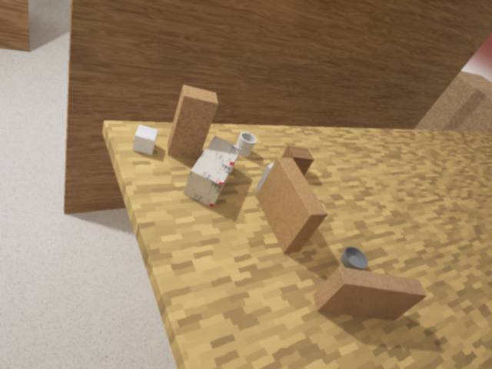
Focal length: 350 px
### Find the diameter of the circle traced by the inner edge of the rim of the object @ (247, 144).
1in

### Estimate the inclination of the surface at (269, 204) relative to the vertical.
0 deg

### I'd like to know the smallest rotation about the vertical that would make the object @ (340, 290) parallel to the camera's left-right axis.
4 deg

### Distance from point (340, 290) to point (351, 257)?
6in

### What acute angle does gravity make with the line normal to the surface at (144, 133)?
2 deg

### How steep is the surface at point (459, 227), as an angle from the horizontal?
0 deg

